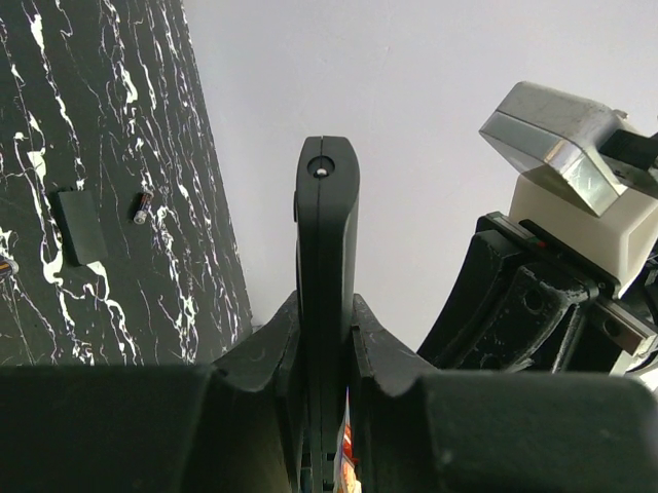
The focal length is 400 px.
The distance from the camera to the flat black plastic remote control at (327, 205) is 80 mm.
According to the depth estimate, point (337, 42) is 720 mm from the camera.
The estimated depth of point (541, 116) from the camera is 128 mm.
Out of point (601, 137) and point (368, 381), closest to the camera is point (368, 381).
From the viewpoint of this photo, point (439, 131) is 735 mm away.
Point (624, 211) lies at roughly 132 mm from the camera.
